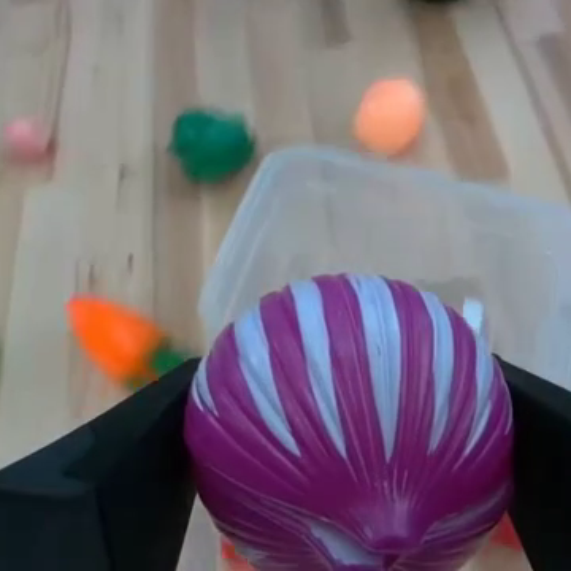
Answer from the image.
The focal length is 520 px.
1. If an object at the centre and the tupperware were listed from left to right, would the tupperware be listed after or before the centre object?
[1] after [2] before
[1] after
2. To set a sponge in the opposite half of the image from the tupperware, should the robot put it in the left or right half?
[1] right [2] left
[2] left
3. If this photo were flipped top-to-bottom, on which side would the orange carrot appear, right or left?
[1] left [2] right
[1] left
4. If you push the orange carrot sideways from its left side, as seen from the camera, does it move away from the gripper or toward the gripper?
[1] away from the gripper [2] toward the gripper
[2] toward the gripper
